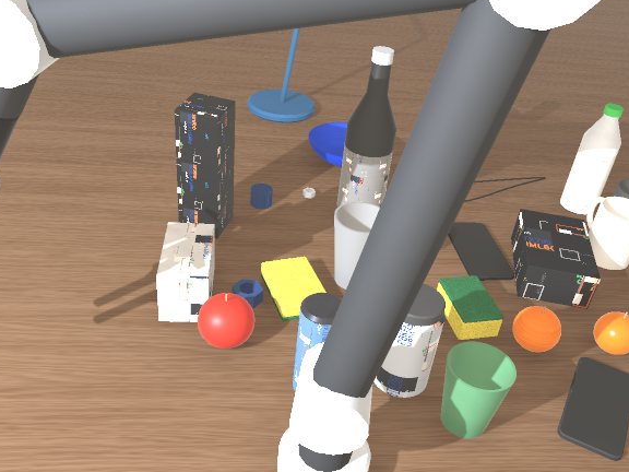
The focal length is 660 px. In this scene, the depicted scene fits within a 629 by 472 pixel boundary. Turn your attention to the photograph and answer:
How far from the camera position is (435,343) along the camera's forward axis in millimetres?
764

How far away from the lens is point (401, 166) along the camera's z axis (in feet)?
1.60

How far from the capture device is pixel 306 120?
1.45 metres

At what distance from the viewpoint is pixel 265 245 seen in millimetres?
1049

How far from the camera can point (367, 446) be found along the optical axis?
27.59 inches

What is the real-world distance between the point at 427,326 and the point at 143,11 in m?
0.45

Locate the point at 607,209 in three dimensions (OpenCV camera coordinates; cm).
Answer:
(49.3, -4.5, 110.1)

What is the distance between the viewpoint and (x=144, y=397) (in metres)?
0.77

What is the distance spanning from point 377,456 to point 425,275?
295 millimetres

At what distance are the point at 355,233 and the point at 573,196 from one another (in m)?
0.53

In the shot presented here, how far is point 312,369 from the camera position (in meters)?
0.63

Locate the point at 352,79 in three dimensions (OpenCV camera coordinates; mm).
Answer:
(95, -392, 1675)

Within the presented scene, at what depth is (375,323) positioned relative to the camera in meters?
0.55

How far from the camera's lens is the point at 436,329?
746 mm

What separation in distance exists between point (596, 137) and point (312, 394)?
0.80 meters

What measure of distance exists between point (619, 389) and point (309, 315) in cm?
43.5

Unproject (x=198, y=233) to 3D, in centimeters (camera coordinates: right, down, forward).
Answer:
(-16.2, -0.3, 92.6)
